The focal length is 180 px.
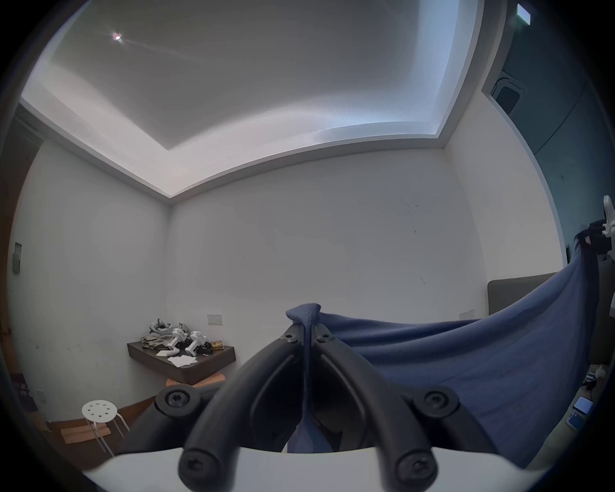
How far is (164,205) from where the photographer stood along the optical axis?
182.4cm

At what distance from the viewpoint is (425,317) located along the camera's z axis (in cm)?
121.0

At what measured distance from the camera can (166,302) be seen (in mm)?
1642

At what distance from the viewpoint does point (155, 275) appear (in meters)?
1.575
